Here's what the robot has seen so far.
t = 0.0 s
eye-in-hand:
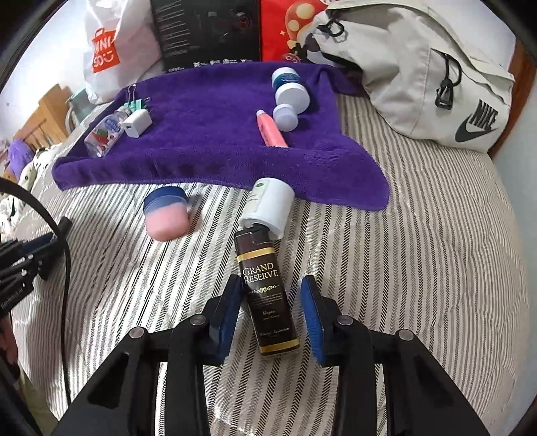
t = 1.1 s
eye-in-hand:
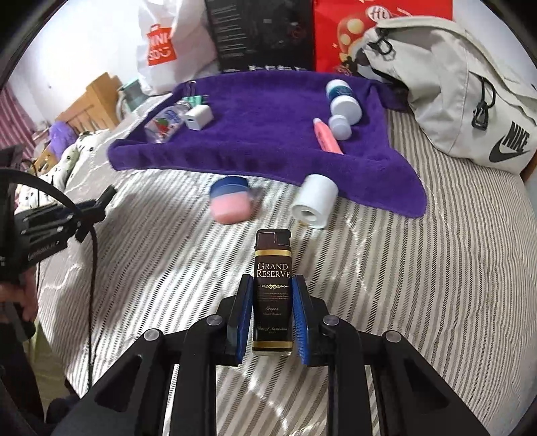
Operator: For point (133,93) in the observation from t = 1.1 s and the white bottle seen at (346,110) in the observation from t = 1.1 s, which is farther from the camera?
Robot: point (133,93) in the observation from t = 1.1 s
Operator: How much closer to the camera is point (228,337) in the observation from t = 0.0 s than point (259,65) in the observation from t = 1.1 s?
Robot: 25.2 cm
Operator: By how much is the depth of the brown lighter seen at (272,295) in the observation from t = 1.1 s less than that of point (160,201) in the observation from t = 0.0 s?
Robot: 2.3 cm
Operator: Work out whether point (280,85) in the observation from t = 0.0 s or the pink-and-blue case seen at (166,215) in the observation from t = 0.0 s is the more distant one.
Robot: point (280,85) in the observation from t = 0.0 s
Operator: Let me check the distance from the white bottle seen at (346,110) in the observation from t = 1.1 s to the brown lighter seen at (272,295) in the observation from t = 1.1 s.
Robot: approximately 21.1 cm
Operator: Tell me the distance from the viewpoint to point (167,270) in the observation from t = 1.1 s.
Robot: approximately 15.7 cm
